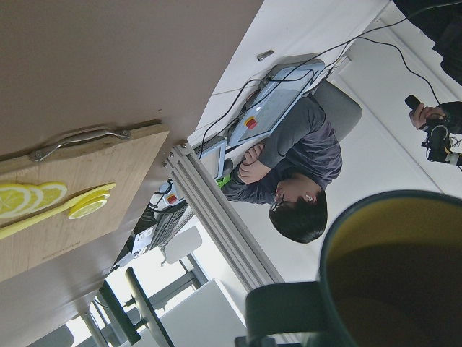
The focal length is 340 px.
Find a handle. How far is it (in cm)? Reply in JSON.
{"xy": [281, 307], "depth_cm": 11.4}
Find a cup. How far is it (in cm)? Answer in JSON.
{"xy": [387, 288], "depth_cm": 16.7}
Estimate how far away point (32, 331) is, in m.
1.115
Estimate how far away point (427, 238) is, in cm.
14.2
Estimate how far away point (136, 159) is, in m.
0.480
